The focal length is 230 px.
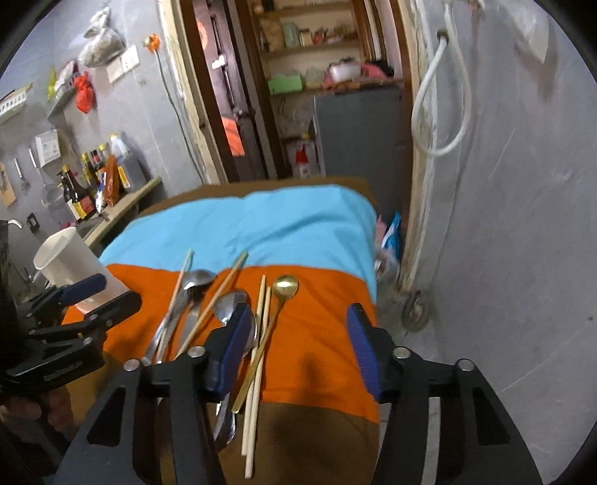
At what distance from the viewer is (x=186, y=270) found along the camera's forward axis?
0.958 feet

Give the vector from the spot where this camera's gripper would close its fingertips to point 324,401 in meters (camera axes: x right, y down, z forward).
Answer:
(0.021, 0.082, 0.019)

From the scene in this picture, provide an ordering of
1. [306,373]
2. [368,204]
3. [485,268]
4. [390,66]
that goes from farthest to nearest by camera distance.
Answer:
[390,66] → [485,268] → [368,204] → [306,373]

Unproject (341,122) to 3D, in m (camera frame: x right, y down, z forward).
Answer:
(0.201, -0.552, 0.872)

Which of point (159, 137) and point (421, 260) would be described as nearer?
point (159, 137)

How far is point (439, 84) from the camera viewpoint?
417 millimetres

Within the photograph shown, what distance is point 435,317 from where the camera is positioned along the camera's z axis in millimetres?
835

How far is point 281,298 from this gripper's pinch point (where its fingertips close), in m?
0.103

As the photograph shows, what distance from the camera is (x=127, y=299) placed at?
0.144 metres

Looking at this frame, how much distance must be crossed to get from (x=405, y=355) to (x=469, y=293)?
0.695m

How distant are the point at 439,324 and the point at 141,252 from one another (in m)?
1.024

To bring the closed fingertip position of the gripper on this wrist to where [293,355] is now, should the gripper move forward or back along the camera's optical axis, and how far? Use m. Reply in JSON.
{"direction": "forward", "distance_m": 0.053}

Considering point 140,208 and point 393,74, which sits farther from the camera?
point 393,74

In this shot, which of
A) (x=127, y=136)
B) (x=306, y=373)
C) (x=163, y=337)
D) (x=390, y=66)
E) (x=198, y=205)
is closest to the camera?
(x=306, y=373)

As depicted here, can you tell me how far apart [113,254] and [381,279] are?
3.608ft

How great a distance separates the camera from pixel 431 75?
0.337 m

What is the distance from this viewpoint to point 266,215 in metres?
0.323

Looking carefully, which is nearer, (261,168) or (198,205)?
(198,205)

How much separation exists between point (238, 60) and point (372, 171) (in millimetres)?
995

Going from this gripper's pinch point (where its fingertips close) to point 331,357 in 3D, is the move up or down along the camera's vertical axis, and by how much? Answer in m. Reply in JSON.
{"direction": "down", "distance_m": 0.056}

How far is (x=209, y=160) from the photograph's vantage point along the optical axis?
2.341 feet

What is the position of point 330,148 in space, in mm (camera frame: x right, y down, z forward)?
(159, -457, 962)

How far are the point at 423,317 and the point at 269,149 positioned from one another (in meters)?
1.401

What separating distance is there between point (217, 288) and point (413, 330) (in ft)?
3.148

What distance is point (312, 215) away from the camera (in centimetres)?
30.2

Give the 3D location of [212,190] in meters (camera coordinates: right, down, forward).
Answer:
(-0.169, -0.121, 0.437)

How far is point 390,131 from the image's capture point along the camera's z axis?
2.872 feet
